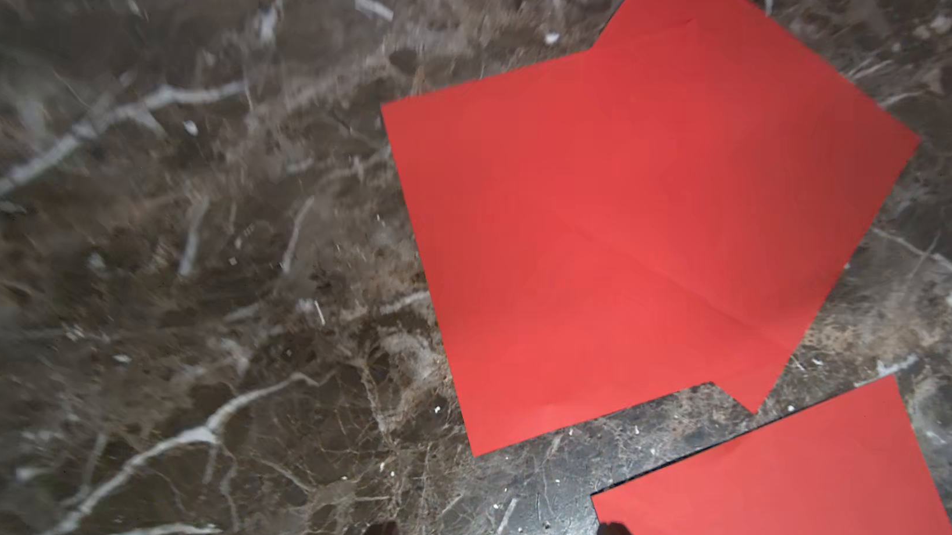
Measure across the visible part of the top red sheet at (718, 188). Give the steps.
Actual span: about 29.9 cm
Endpoints: (424, 266), (914, 137)
Apparent span = sqrt((914 - 424)^2 + (266 - 137)^2) = 507 px
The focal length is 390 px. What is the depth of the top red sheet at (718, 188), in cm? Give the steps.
Distance from the camera = focal length * actual span / apparent span = 390 * 29.9 / 507 = 23.0 cm
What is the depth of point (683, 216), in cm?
22.2
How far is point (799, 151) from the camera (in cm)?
22.8
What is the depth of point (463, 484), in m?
0.207
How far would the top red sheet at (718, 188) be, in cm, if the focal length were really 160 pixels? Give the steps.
Distance from the camera = focal length * actual span / apparent span = 160 * 29.9 / 507 = 9.4 cm
